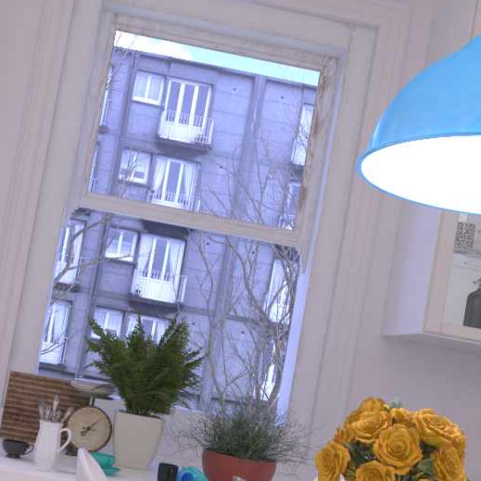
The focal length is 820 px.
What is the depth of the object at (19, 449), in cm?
243.9
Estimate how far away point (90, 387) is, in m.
2.799
